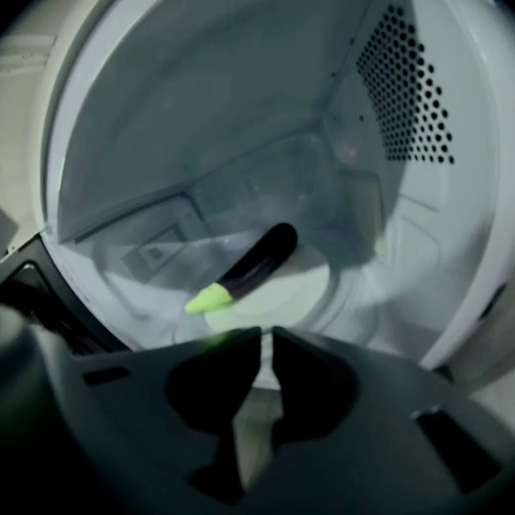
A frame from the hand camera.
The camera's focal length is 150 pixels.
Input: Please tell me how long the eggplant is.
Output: 5.7 inches
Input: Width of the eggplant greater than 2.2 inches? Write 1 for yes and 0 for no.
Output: 0
